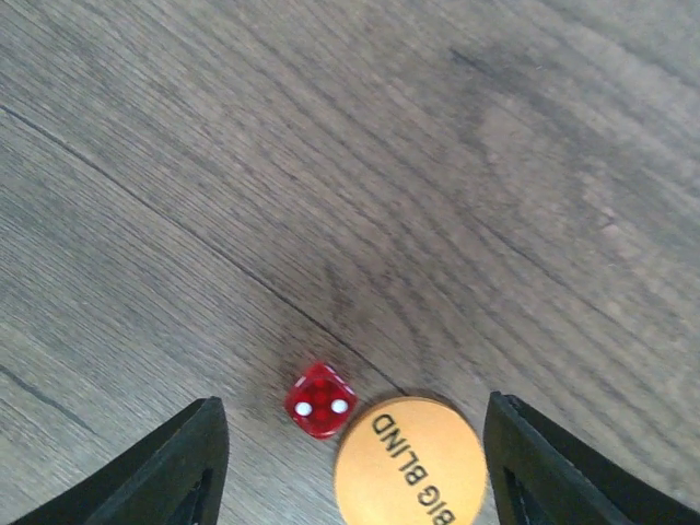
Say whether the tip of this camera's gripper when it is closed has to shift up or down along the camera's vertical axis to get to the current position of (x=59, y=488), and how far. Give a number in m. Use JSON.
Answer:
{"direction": "down", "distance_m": 0.030}

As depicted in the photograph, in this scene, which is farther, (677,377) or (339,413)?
(677,377)

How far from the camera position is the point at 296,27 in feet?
0.448

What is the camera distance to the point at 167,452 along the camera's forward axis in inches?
2.64

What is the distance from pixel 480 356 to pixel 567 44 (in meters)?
0.110

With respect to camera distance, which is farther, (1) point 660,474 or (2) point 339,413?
(1) point 660,474

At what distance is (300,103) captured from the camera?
0.444 feet

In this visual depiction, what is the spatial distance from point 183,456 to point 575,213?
13.5cm

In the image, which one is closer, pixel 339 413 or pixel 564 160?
pixel 339 413

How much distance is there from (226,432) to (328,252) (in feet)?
0.200

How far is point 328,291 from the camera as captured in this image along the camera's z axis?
5.25 inches

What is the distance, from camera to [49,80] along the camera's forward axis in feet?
0.421

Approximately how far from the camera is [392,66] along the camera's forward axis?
13.9cm

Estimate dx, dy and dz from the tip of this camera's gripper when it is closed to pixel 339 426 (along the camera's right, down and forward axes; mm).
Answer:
(-5, 11, 26)

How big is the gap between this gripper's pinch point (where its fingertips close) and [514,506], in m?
0.035

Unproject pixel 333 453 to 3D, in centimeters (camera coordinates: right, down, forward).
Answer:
(-0.7, 5.7, 13.1)

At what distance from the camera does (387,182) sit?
13.7 centimetres

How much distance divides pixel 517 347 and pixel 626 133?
83mm

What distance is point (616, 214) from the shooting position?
0.144 metres

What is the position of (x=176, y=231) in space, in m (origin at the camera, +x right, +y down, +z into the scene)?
(-0.054, -0.011, 0.130)

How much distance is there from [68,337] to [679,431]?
0.198 meters

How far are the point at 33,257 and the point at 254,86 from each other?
0.084 metres

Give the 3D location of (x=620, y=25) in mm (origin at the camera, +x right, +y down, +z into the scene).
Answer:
(93, -84, 148)

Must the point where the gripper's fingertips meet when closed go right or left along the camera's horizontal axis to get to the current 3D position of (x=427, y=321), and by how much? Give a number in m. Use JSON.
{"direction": "right", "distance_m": 0.022}

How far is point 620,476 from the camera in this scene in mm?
58
